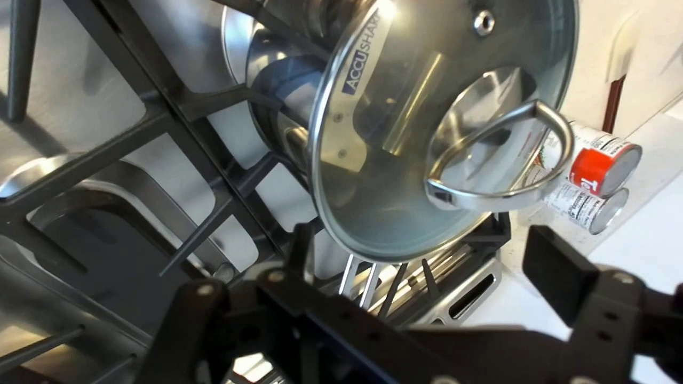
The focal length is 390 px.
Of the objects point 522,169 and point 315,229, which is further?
point 315,229

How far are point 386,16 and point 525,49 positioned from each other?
0.267ft

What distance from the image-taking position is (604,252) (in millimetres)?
590

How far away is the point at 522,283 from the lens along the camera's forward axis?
594 mm

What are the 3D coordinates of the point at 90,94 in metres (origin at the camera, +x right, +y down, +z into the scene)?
(-0.160, -0.062, 0.248)

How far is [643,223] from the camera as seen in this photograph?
0.601m

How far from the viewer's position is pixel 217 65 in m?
0.296

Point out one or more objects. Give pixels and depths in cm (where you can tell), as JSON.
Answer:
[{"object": "steel-rimmed glass lid", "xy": [384, 176]}, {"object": "loop handle", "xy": [485, 202], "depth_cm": 17.0}]

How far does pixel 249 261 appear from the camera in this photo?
40.9cm

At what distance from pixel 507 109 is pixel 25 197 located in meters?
0.250

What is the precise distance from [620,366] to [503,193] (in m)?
0.099

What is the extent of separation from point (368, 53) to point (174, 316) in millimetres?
107

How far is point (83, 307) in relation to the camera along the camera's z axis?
0.310 m

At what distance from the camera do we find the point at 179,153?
0.317 meters

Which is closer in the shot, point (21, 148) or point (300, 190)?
point (21, 148)

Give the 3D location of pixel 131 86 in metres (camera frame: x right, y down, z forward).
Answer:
(-0.127, -0.064, 0.234)

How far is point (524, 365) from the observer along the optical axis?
0.085 metres

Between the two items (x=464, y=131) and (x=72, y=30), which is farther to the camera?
(x=72, y=30)
